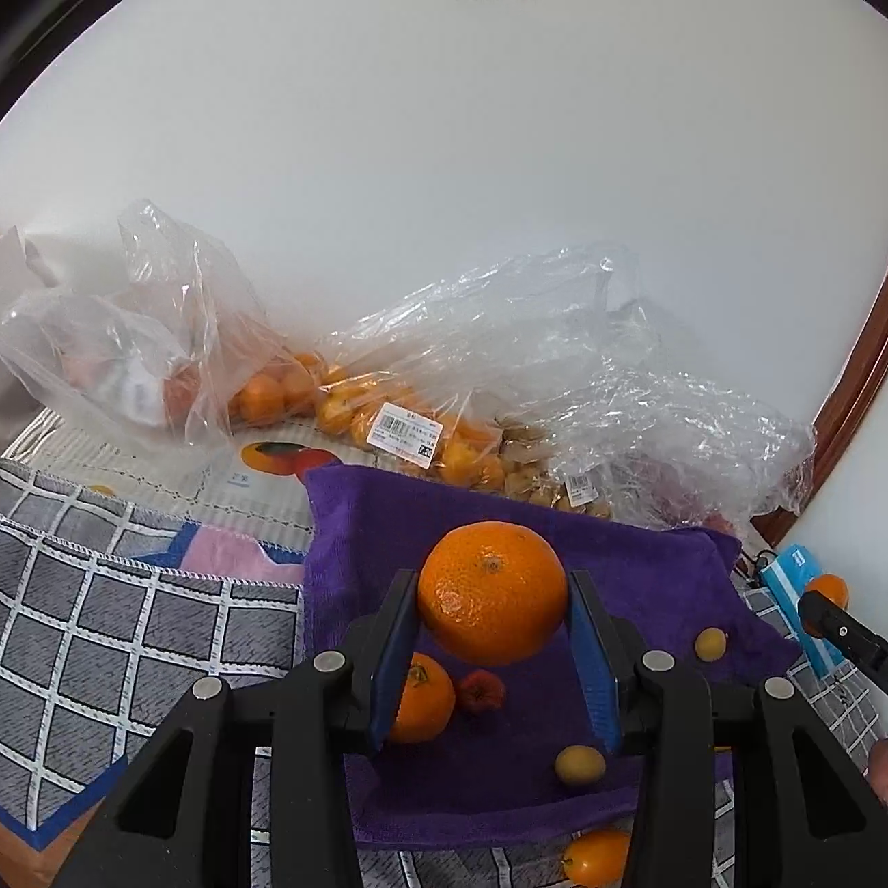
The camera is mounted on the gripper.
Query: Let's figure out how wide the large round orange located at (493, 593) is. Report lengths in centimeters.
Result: 4.0 cm
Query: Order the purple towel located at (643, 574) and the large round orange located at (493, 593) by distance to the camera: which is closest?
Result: the large round orange
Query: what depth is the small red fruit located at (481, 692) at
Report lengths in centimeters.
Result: 17.9 cm
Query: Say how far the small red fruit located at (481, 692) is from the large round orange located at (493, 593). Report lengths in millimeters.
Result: 106 mm
